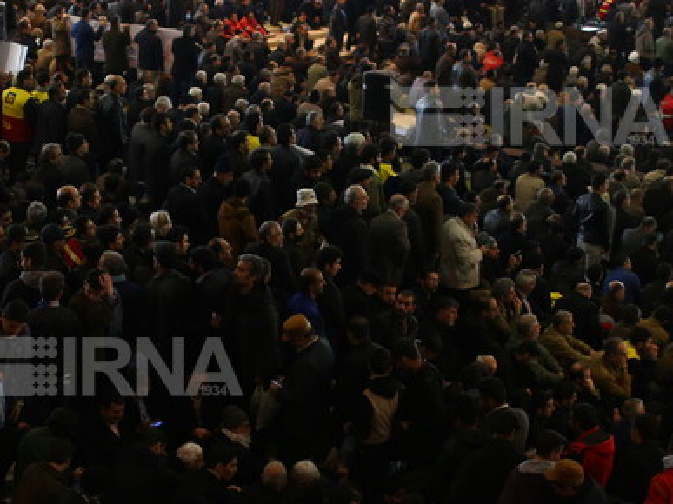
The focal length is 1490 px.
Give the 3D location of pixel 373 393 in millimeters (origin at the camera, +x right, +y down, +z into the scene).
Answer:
(175, 685, 7206)

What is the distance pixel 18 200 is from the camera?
29.3ft

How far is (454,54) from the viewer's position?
15.6 m

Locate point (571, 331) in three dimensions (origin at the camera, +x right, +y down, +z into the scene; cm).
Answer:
(125, 43, 809)

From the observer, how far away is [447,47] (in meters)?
15.8

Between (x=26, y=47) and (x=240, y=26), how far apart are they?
2.50 m

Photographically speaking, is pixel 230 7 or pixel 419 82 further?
pixel 230 7

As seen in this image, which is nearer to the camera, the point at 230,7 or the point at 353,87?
the point at 353,87

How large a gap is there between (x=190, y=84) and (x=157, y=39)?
1.07 m

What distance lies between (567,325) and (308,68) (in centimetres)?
655

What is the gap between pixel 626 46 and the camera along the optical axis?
57.2 ft

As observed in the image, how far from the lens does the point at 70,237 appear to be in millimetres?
7983

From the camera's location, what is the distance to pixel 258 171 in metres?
9.37

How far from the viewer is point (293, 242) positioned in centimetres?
836

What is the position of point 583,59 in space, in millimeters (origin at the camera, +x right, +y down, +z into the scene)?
(2637, -2053, 16383)

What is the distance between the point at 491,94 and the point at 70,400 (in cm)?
762

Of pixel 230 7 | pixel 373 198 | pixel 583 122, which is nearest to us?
pixel 373 198

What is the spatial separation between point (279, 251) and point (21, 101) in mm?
3478

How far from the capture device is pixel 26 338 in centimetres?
707

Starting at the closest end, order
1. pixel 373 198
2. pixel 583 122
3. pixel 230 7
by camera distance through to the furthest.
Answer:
pixel 373 198, pixel 583 122, pixel 230 7

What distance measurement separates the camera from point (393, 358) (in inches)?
292

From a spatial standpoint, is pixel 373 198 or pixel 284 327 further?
pixel 373 198

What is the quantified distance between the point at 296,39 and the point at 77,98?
5.62 metres
